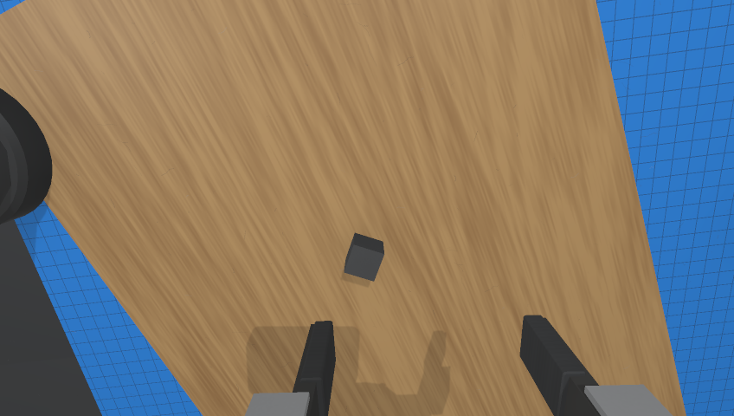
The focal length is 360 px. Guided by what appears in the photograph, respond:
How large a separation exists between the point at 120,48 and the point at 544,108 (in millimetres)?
246

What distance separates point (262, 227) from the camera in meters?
0.236

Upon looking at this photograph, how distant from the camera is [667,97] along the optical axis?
0.212m

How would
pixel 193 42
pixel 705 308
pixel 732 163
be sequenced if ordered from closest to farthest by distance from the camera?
pixel 193 42 < pixel 732 163 < pixel 705 308

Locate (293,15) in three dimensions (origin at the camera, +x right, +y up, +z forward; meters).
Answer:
(-0.040, 0.106, 0.198)

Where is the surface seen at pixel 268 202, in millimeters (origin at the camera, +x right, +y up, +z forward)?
(-63, 4, 231)

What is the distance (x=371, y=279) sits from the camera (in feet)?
0.738

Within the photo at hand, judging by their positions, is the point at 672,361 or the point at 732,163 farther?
the point at 672,361

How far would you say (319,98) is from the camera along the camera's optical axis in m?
0.211

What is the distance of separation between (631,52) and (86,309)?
38.6cm

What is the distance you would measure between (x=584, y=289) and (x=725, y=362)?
132 mm

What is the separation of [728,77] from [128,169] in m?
0.361

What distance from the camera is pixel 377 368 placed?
27.0cm

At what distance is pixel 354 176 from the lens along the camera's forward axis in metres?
0.225

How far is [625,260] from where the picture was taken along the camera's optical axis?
9.57 inches

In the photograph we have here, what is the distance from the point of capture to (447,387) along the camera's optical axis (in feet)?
0.903

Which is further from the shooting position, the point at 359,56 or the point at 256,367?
the point at 256,367
